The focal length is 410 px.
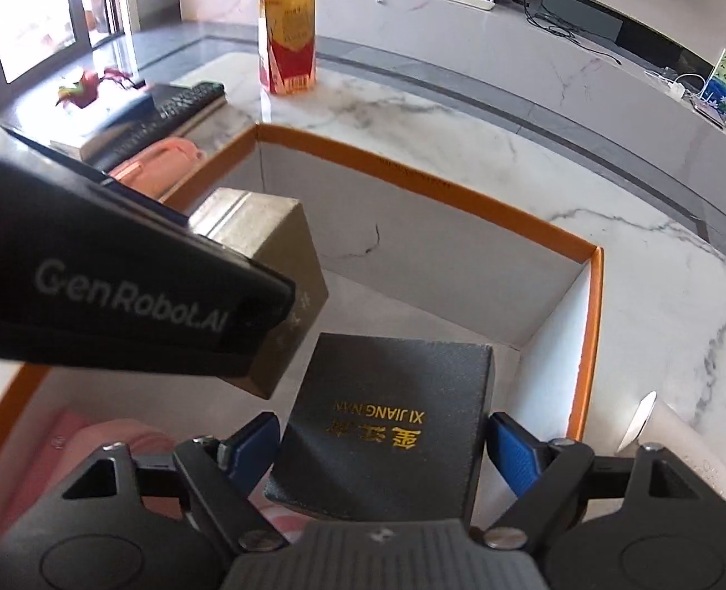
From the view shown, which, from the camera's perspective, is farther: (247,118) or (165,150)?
(247,118)

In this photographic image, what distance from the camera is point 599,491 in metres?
0.077

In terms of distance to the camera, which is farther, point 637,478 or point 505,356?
point 505,356

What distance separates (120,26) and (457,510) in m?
2.907

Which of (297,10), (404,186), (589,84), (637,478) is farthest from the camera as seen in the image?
(589,84)

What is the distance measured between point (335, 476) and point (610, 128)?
1649mm

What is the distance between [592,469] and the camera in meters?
0.078

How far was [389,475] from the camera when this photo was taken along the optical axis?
0.362 ft

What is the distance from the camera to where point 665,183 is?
1214mm

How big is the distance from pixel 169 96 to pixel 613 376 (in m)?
0.551

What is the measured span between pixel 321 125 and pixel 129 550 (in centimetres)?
45.3

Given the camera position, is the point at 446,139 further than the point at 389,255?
Yes

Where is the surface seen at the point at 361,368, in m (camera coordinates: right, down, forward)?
(0.000, 0.024, 0.135)

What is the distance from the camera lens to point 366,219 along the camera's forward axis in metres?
0.254

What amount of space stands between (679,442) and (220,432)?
1.010 ft

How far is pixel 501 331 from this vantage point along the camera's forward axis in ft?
0.890

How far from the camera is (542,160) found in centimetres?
44.0

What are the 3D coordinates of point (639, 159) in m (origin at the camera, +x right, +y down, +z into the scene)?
(1.051, -0.545, 1.284)

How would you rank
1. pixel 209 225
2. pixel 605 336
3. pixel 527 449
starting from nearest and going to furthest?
pixel 527 449, pixel 209 225, pixel 605 336

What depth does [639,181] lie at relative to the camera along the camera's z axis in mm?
1186

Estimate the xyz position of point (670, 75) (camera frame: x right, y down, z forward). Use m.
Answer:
(1.225, -0.930, 1.171)

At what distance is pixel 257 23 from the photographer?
1756 mm

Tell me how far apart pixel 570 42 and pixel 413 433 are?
160.9cm
